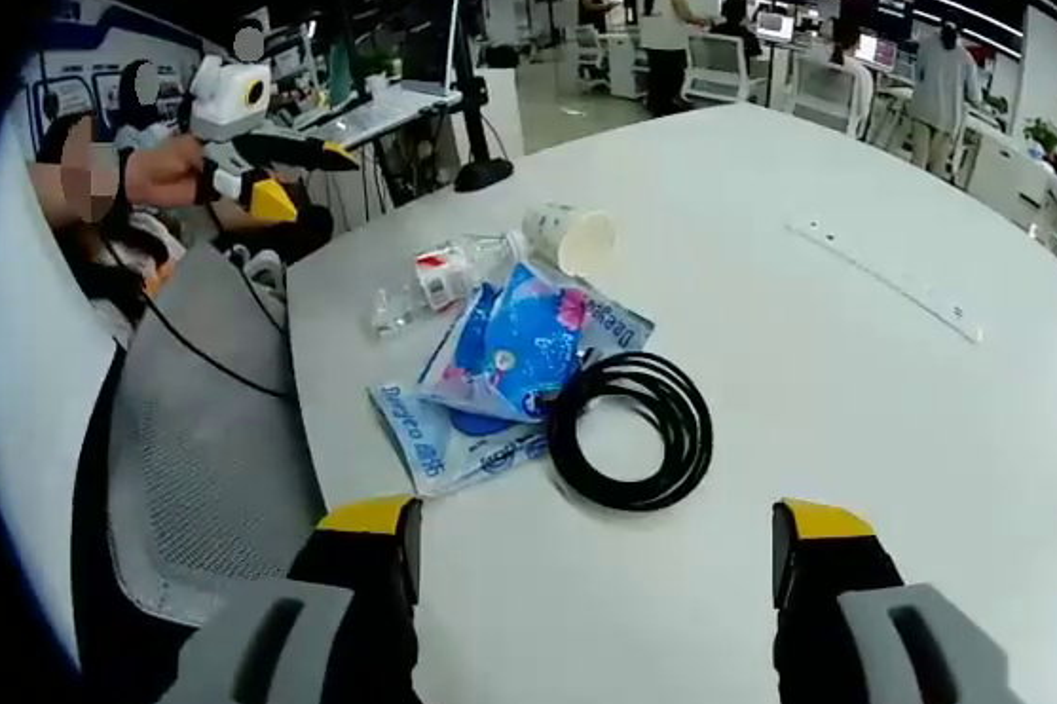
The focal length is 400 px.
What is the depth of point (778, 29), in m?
2.558
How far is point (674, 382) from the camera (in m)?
0.276
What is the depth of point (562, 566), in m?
0.205
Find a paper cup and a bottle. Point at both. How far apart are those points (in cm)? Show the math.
Paper cup: at (570, 236), depth ≈ 37.2 cm
Bottle: at (446, 274), depth ≈ 35.4 cm
Gap across the image ≈ 11.9 cm
Depth gap = 37.2 - 35.4 = 1.8 cm
Total distance = sqrt(gap across the image^2 + depth gap^2) = sqrt(11.9^2 + 1.8^2) = 12.0 cm
